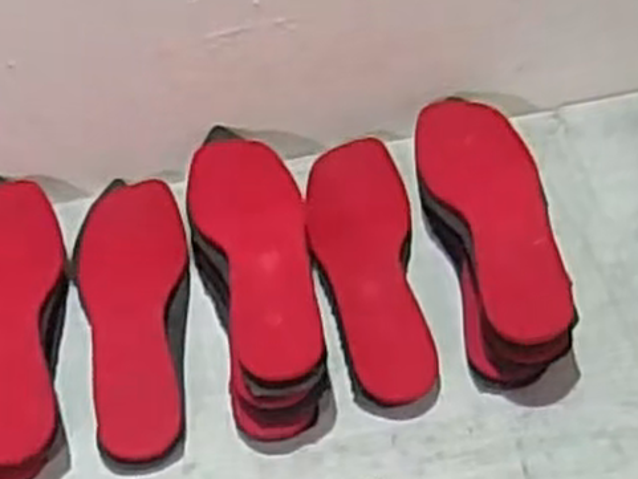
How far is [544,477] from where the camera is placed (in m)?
0.65

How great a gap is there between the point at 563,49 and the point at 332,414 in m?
0.34

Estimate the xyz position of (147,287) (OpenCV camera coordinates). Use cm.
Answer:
(-12.5, 3.6, 76.0)

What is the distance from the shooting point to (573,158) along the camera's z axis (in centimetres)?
81.4

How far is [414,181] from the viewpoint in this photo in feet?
2.63

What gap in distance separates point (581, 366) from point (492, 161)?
16.0cm

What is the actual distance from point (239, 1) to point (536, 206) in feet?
0.82

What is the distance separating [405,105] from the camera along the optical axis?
81.5 cm

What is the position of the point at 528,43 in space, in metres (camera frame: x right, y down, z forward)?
(0.159, -0.147, 0.794)

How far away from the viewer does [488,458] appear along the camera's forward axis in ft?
2.18

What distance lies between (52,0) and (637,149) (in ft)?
1.47

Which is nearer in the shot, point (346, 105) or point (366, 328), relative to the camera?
point (366, 328)

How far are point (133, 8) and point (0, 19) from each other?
0.288ft

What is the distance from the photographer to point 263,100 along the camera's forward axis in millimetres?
795

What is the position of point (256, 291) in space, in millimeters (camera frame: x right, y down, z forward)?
(-41, 34, 677)

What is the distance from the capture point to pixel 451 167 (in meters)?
0.75

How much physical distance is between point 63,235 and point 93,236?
0.074 ft

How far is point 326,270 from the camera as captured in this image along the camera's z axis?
0.74 meters

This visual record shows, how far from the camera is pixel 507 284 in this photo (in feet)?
2.20

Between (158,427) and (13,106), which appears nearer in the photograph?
(158,427)
